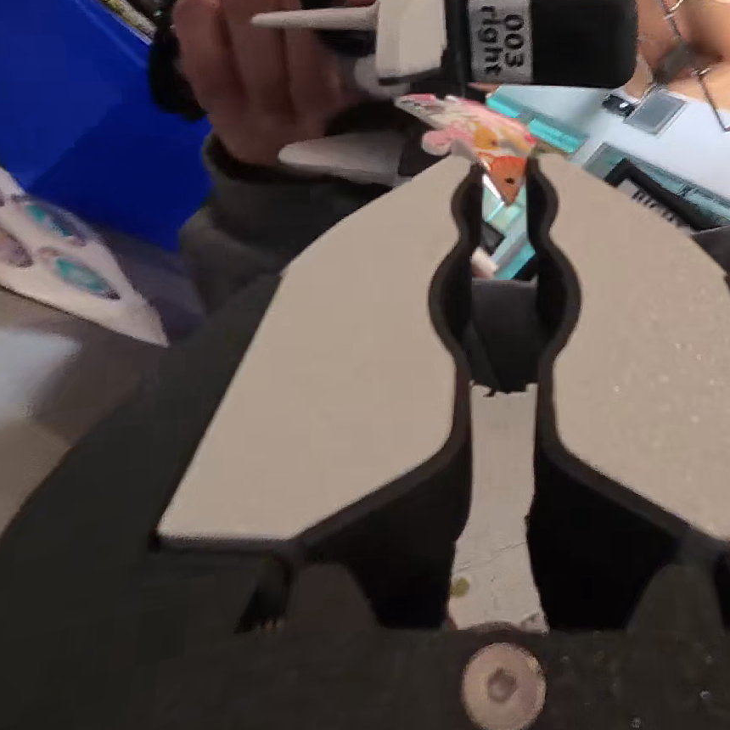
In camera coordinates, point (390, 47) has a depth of 0.17 m.
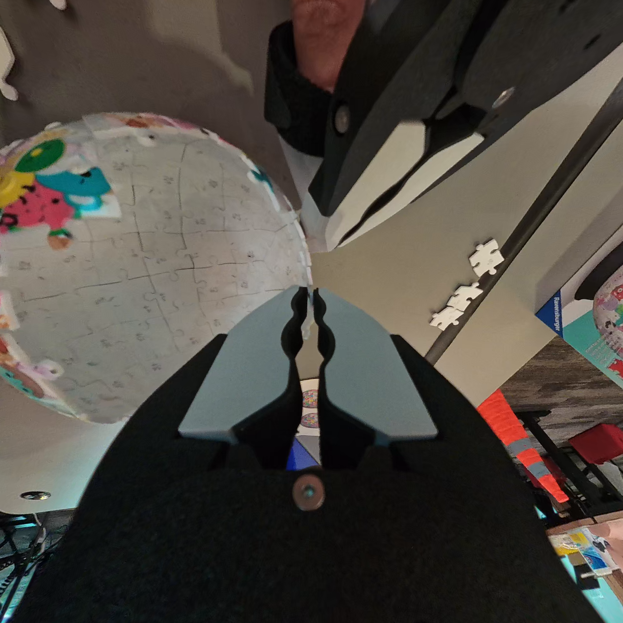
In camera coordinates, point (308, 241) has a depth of 0.14 m.
